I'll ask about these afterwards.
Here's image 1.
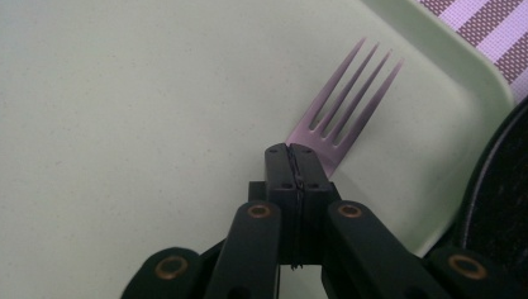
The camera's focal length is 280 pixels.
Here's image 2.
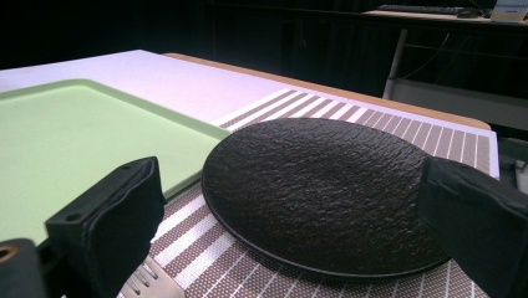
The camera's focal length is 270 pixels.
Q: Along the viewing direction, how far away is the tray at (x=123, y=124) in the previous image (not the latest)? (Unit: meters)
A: 0.12
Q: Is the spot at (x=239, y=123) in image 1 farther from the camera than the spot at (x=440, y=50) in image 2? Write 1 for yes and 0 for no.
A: 0
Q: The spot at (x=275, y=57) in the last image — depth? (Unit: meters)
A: 1.87
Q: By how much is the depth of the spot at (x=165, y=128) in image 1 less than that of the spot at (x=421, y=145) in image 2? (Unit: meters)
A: 0.19
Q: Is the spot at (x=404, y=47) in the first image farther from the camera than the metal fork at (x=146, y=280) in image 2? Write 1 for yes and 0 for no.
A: 0
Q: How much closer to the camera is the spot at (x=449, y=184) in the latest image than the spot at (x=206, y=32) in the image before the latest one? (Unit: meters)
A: 0.06
